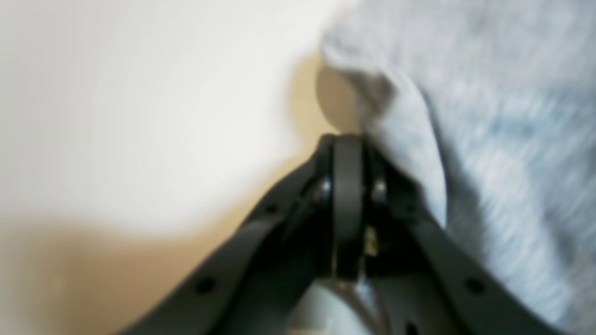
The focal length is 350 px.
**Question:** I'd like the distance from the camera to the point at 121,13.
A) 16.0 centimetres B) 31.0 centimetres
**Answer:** A)

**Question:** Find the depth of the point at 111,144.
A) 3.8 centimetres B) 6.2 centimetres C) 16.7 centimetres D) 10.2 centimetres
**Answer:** C)

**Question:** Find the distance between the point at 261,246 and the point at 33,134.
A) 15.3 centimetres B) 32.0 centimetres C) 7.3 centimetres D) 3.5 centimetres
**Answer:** A)

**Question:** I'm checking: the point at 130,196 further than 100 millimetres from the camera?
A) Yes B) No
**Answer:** A)

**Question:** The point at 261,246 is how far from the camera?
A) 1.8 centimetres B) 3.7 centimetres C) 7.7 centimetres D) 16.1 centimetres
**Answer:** C)

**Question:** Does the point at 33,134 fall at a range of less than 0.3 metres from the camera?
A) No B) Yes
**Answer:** B)

